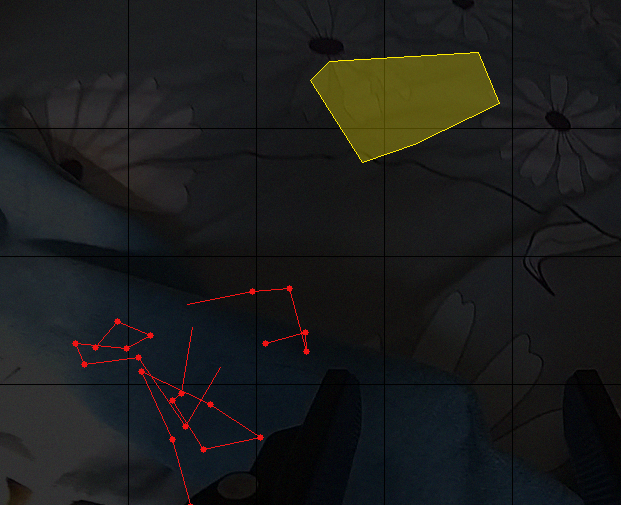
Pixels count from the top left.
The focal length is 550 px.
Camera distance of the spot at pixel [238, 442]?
roughly 7.6 in

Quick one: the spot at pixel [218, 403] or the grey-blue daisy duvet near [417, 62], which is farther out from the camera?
the grey-blue daisy duvet near [417, 62]

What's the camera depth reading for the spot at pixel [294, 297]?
roughly 10.4 in

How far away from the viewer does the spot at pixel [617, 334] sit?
roughly 10.1 in

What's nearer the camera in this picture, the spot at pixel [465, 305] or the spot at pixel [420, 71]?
the spot at pixel [465, 305]

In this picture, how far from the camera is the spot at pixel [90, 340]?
roughly 8.1 in

